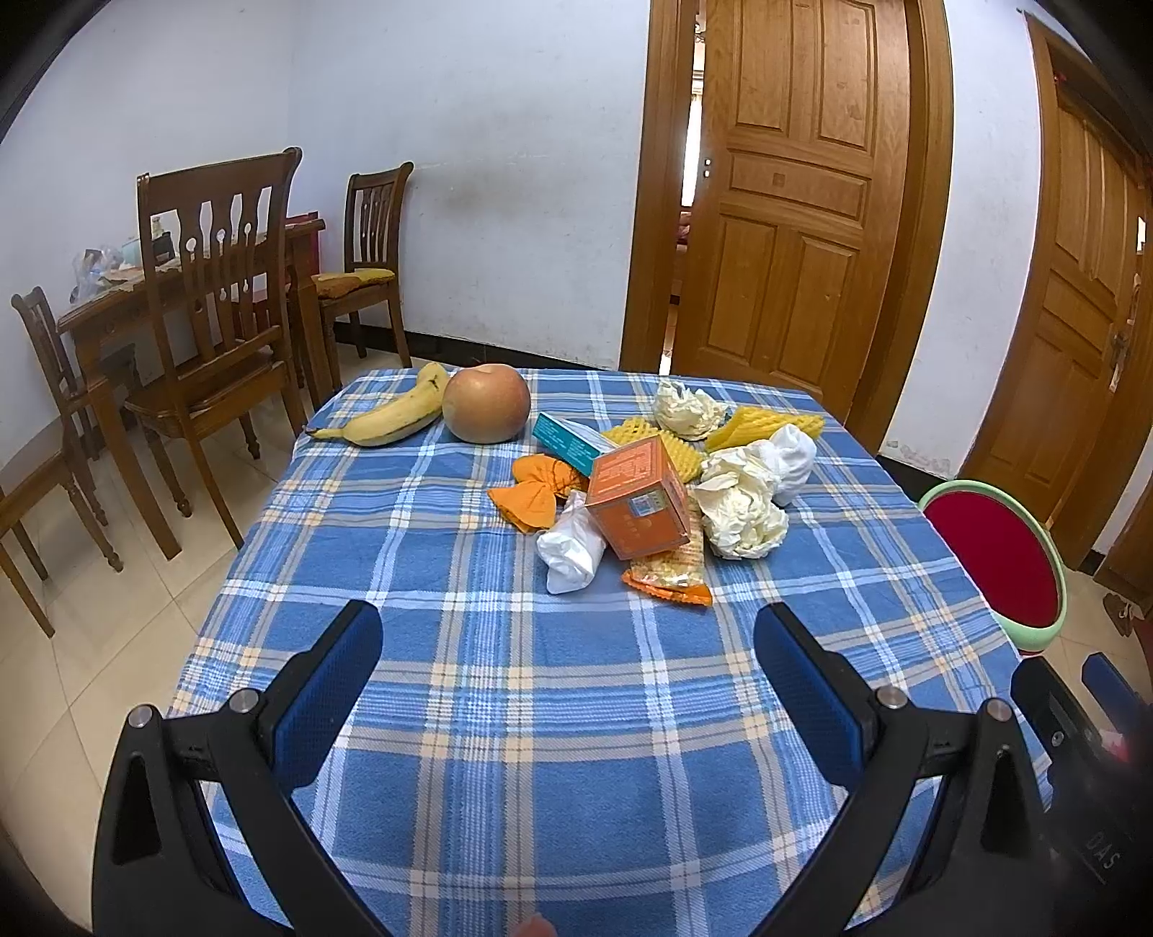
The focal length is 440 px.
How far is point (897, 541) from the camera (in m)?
0.294
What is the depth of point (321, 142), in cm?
145.7
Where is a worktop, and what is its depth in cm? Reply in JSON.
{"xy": [504, 721], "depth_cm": 18.1}
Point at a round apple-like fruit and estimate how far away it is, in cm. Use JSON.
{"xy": [486, 403], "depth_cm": 33.2}
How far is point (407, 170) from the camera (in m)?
1.377
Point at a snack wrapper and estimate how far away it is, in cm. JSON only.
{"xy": [666, 573], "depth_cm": 24.3}
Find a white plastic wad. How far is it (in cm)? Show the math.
Pixel: (573, 551)
Endpoints: (536, 550), (601, 534)
Span in pixels = √((601 - 536)² + (550 - 534)²) = 67 px
True span ≈ 3.7 cm
Distance = focal length · true span / span in pixels = 440 · 3.7 / 67 = 24.3 cm
